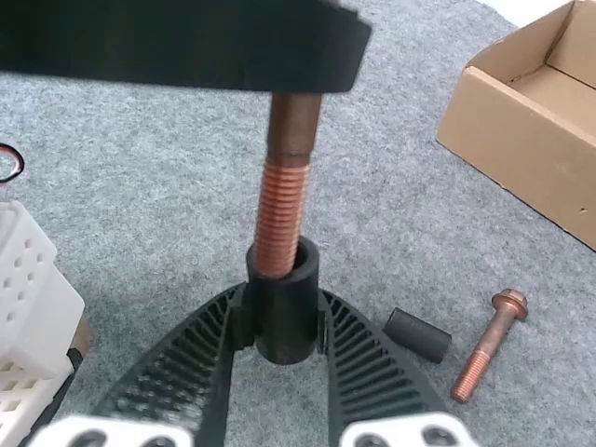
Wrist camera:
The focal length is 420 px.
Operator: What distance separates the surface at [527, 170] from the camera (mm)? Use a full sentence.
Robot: In this image, the depth of the surface at [527, 170] is roughly 297 mm.
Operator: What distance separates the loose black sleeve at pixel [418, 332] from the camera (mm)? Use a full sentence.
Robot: In this image, the depth of the loose black sleeve at pixel [418, 332] is roughly 229 mm.
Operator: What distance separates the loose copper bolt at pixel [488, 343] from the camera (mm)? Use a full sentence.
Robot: In this image, the depth of the loose copper bolt at pixel [488, 343] is roughly 236 mm.
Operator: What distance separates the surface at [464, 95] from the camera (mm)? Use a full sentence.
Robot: In this image, the depth of the surface at [464, 95] is roughly 302 mm.
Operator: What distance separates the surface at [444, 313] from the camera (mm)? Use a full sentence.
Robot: In this image, the depth of the surface at [444, 313] is roughly 255 mm.
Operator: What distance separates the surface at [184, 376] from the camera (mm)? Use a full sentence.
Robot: In this image, the depth of the surface at [184, 376] is roughly 90 mm.
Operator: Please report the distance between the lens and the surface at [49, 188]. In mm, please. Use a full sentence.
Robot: The range from the camera to the surface at [49, 188] is 282 mm.
